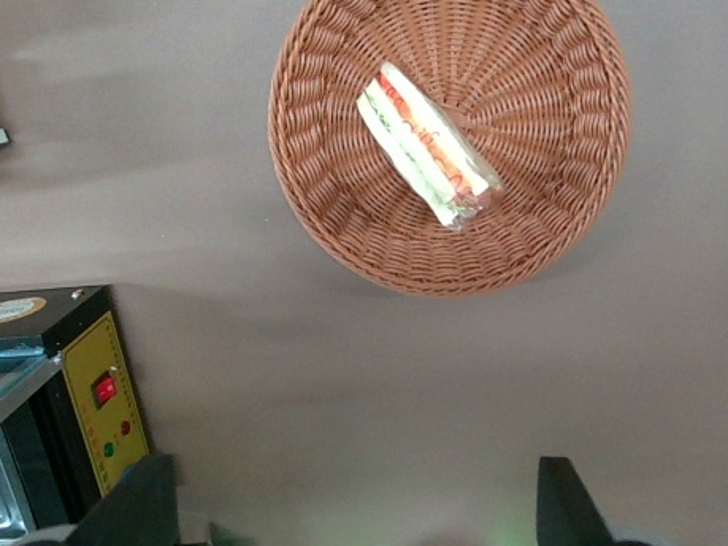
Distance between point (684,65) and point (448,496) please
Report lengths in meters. Around 0.501 meters.
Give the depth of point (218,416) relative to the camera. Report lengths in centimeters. It's about 67.9 centimeters away.
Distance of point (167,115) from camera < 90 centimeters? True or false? True
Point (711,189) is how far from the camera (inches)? Somewhere near 21.4 inches.
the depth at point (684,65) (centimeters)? Around 51.1 centimeters.
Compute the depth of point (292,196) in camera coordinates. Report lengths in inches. I'd estimate 20.9 inches.
